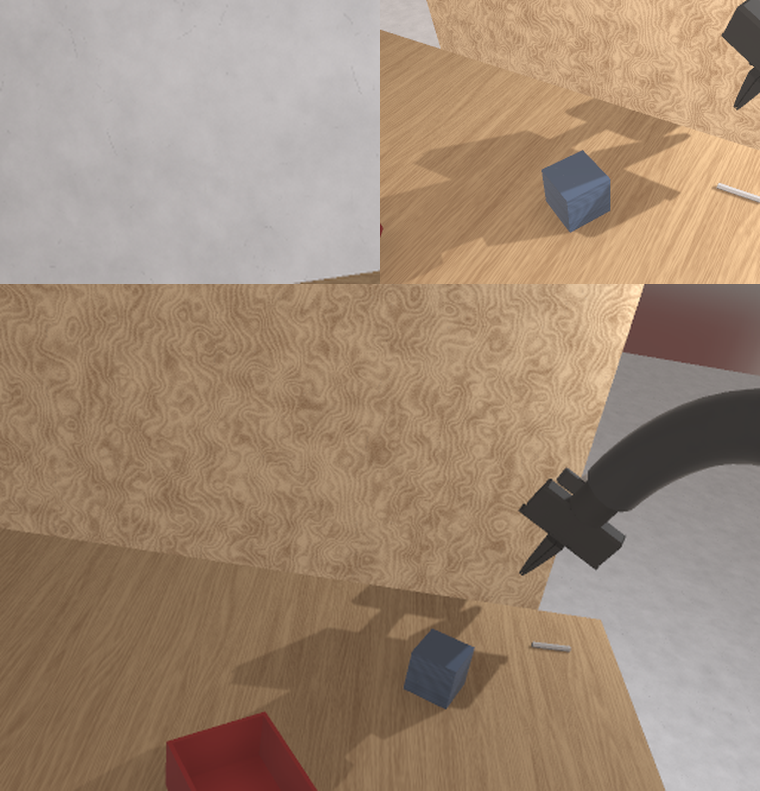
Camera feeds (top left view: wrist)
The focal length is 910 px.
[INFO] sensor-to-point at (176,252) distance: 94.7 cm
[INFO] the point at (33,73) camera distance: 97.3 cm
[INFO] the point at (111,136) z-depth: 94.9 cm
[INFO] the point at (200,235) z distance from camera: 93.0 cm
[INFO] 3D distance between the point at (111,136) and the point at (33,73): 10.9 cm
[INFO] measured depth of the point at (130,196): 95.6 cm
